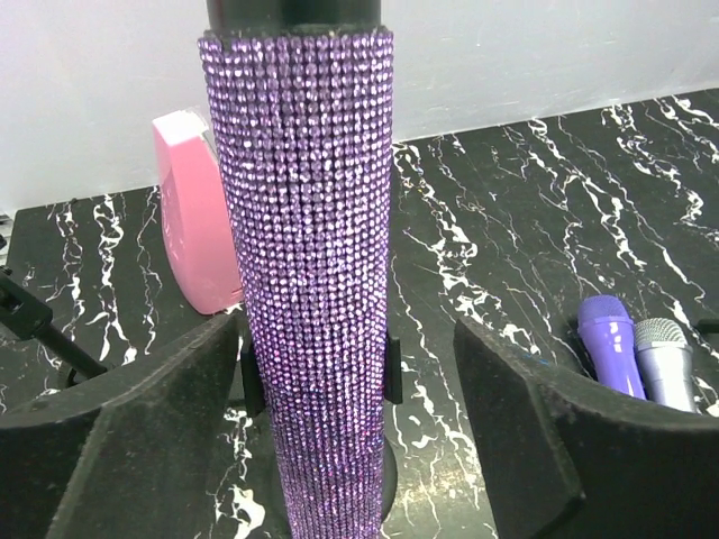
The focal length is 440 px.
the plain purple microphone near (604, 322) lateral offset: Right: 24 cm.
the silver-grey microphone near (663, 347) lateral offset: Right: 29 cm.
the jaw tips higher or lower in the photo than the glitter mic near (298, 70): Lower.
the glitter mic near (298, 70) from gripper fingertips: 9 cm.
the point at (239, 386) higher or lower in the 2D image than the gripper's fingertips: Lower.
